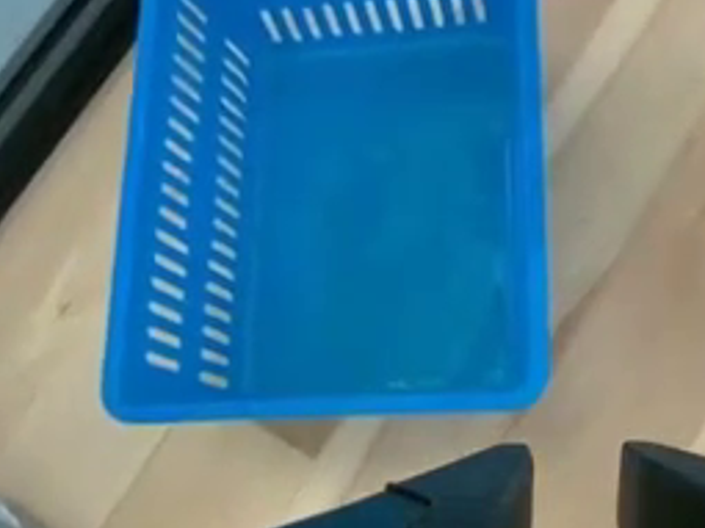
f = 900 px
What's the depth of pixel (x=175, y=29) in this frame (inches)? 11.1
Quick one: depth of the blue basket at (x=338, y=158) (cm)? 30.5
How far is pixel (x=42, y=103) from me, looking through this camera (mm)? 332
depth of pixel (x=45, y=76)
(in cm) 33.2
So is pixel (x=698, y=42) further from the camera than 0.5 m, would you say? Nope
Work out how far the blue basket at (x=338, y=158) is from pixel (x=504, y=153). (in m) 0.055
